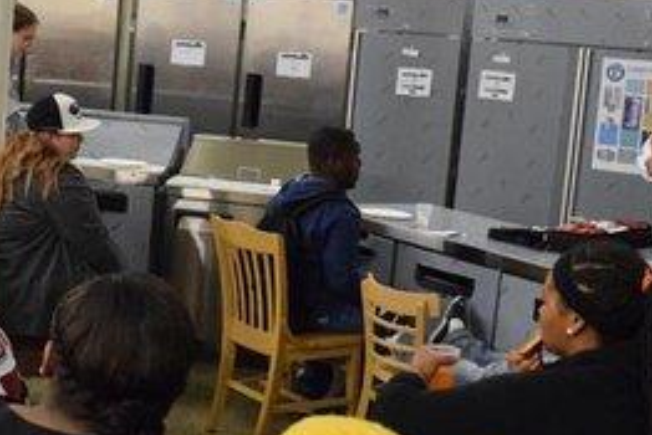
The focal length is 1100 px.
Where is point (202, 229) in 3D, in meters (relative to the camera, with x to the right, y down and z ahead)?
(-0.58, 0.06, 5.13)

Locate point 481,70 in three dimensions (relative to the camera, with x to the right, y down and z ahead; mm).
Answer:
(883, -845, 6380)

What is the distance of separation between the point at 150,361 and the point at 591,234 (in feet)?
8.85

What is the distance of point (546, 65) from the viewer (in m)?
6.30

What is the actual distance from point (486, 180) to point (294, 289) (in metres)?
2.62

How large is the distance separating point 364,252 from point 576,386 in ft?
8.87

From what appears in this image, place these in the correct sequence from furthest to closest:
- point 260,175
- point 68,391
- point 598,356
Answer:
point 260,175
point 598,356
point 68,391

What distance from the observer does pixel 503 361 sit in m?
2.72

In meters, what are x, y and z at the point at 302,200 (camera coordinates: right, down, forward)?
(-0.09, -0.07, 4.10)

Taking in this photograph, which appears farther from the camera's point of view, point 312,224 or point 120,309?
point 312,224

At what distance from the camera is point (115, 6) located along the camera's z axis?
21.7 ft

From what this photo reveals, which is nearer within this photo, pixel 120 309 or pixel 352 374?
pixel 120 309

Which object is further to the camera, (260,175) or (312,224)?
(260,175)

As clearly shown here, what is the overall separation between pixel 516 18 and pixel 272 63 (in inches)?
58.2

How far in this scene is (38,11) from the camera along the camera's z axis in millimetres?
6579

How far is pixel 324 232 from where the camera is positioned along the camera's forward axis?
4.10m

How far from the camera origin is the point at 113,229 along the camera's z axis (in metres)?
5.13

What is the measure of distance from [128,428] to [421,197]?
518cm

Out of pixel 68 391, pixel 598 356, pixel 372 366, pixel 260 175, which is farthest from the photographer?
pixel 260 175

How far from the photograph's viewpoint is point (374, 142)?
21.4 ft

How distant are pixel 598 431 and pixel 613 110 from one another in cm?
460

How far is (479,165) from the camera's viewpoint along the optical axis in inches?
256

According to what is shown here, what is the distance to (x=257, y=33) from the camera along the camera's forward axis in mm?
6702
